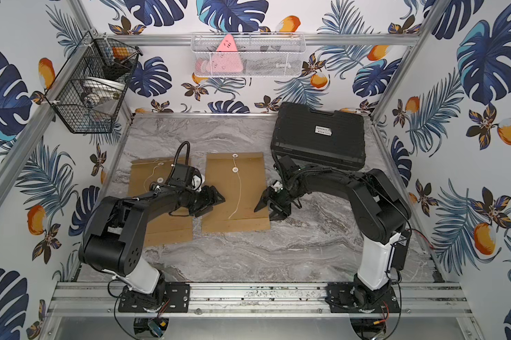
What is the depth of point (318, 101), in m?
1.225
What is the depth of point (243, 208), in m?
0.946
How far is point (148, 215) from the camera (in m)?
0.503
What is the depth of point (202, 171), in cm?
103.7
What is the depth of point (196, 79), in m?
1.137
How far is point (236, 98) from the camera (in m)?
1.219
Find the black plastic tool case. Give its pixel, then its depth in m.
(337, 137), 1.071 m
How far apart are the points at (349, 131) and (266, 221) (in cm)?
52.0
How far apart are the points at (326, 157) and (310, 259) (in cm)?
38.4
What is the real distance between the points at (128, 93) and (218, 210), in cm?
68.3
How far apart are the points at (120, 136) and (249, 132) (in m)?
0.606
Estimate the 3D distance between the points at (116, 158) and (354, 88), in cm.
111.0
